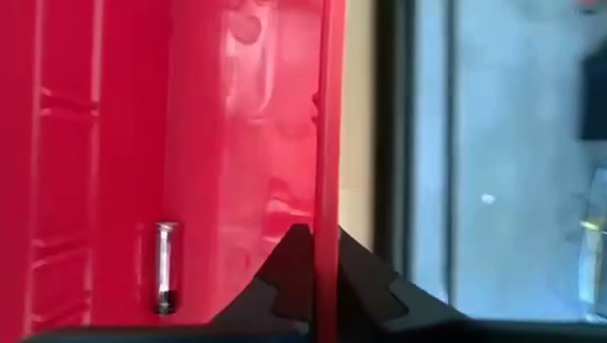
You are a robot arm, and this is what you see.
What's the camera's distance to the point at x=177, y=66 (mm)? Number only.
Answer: 176
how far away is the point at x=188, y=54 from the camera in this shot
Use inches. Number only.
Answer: 6.9
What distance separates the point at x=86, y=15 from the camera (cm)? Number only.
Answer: 12.5
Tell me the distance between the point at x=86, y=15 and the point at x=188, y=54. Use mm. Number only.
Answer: 55
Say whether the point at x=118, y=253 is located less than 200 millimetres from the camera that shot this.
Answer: yes
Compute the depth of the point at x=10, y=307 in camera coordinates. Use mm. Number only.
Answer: 98
